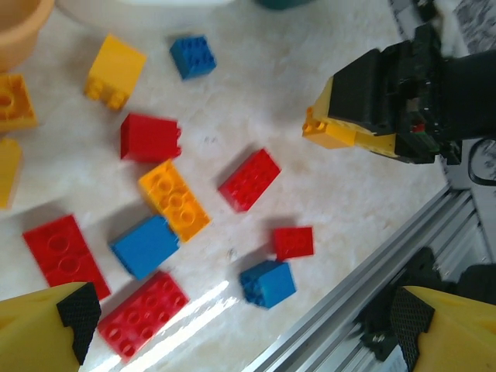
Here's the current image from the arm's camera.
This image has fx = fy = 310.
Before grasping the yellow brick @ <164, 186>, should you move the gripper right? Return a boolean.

False

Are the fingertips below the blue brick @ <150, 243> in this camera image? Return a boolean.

True

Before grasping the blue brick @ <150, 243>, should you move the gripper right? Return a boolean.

False

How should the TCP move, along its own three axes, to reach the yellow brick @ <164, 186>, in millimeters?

66 mm to the left, 36 mm down and 156 mm forward

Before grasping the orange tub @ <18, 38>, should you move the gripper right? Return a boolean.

False

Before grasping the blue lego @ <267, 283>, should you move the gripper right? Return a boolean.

True

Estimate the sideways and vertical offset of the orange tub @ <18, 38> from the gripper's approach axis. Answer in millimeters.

126 mm to the left and 73 mm up

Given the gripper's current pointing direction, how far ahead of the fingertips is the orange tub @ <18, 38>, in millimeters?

116 mm

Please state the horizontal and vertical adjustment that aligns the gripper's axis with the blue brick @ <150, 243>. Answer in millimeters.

70 mm to the left and 63 mm down

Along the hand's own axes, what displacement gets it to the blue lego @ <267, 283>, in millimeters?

21 mm to the right, 127 mm down and 142 mm forward

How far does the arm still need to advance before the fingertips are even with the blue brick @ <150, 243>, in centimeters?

11 cm

